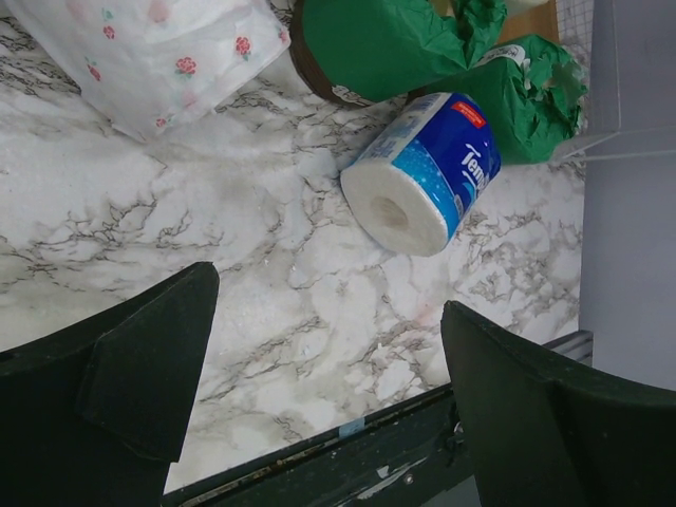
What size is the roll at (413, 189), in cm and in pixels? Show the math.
Real size ~ 14.6 cm
Endpoints: (369, 234), (485, 118)
Size in the image = sqrt((485 - 369)**2 + (234 - 118)**2) = 164 px
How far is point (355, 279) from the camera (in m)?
0.416
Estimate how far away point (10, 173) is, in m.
0.245
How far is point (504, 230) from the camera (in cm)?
57.5
